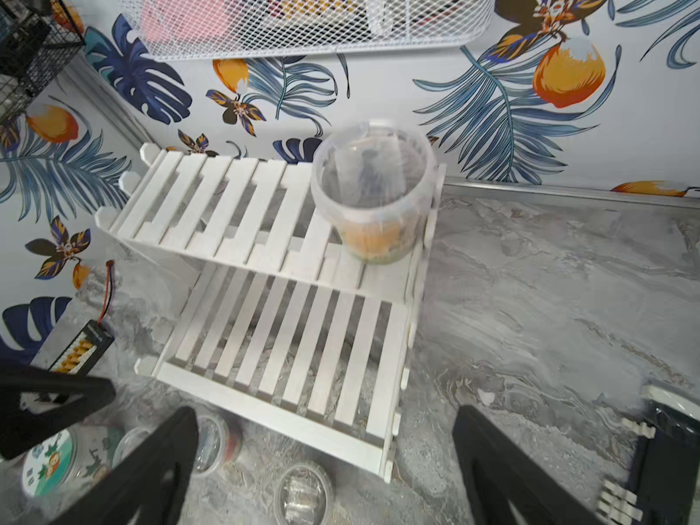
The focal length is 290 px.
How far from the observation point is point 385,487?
1.269ft

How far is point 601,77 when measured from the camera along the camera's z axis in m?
0.393

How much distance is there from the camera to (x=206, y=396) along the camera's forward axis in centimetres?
32.3

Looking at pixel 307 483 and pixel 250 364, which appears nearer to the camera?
pixel 250 364

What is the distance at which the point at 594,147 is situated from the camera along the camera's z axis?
1.546 ft

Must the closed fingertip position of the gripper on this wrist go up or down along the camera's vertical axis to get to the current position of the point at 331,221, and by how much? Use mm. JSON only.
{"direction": "up", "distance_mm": 70}

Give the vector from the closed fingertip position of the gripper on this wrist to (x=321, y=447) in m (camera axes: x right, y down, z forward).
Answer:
(-0.022, 0.119, 0.192)

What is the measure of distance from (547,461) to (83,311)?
2.677 feet

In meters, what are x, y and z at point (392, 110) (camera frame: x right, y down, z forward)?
(0.069, -0.238, 0.494)

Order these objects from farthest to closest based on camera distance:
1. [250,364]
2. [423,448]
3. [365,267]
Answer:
[423,448] > [250,364] > [365,267]

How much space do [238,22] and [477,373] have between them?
49.1 centimetres

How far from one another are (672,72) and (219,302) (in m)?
0.618

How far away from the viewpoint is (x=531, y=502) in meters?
0.066

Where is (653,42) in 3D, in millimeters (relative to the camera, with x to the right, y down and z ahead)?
(341, -232, 354)

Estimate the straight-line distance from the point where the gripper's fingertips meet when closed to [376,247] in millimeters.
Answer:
100

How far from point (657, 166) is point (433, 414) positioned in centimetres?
48.4

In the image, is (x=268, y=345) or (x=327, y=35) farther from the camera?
(x=268, y=345)

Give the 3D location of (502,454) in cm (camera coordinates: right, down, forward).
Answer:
(3.7, 4.4, 7.6)

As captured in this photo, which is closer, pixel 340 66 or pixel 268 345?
pixel 268 345

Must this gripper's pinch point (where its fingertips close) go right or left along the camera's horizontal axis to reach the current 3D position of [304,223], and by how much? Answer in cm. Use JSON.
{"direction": "left", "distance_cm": 3.2}

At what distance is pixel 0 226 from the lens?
1.650 feet

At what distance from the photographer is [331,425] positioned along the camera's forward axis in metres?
0.300

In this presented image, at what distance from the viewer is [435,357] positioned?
1.449 ft

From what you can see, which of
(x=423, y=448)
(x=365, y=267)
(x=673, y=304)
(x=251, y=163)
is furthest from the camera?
(x=673, y=304)

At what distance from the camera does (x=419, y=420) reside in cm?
41.3

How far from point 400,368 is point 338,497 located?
8.43 inches

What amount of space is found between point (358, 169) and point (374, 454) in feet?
0.800
